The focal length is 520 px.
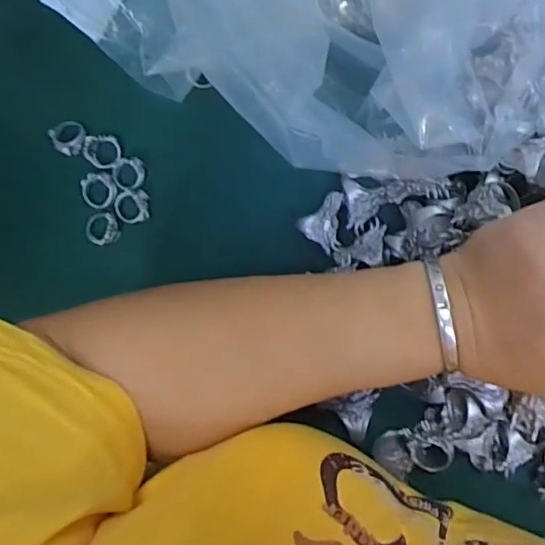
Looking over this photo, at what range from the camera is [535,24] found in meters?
0.257

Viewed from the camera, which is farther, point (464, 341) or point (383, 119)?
point (383, 119)

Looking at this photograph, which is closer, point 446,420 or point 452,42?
point 452,42

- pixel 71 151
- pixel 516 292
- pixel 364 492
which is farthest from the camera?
pixel 71 151

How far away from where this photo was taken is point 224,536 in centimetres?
20.0

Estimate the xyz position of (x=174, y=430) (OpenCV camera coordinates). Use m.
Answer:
(-0.040, 0.068, 0.268)

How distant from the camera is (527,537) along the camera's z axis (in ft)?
0.873

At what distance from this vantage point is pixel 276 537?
0.211 metres

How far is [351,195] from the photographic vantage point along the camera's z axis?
31.7 cm

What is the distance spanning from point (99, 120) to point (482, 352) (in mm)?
294

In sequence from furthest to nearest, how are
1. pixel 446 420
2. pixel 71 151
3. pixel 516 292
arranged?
1. pixel 71 151
2. pixel 446 420
3. pixel 516 292

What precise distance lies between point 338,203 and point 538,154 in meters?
0.129

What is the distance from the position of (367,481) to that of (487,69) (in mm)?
227

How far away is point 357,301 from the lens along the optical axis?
0.872ft

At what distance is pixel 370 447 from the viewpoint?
35.5 cm

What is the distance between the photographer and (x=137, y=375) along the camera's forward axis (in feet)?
0.876

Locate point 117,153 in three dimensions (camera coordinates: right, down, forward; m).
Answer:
(-0.101, -0.085, 0.372)

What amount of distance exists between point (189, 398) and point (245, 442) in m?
0.033

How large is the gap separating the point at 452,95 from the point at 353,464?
0.202 m

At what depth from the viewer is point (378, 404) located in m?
0.355

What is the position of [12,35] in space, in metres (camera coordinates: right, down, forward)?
(-0.189, -0.182, 0.406)

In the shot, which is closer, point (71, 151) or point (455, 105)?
point (455, 105)

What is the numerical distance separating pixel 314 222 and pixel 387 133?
0.074m
